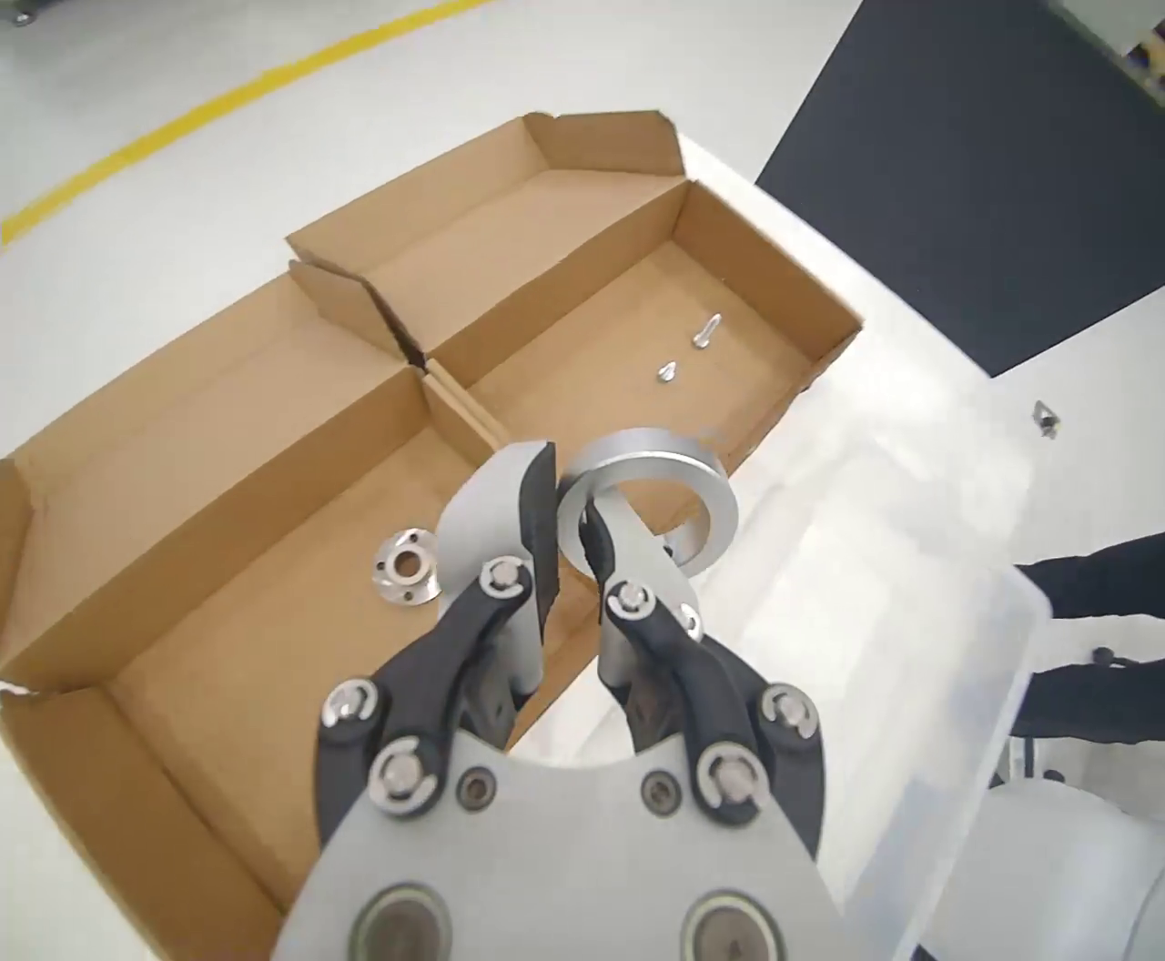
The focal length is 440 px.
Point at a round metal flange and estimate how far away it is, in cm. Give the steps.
Position in the image: (406, 559)
Opposite edges: (402, 530), (408, 605)
Size in pixels = √((408 - 402)² + (605 - 530)²) = 75 px
Physical size ≈ 5.4 cm
Distance from the camera = focal length × physical size / size in pixels = 440 × 5.4 / 75 = 31.7 cm
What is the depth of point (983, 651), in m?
0.35
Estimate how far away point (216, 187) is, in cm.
126.3
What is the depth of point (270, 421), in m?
0.30
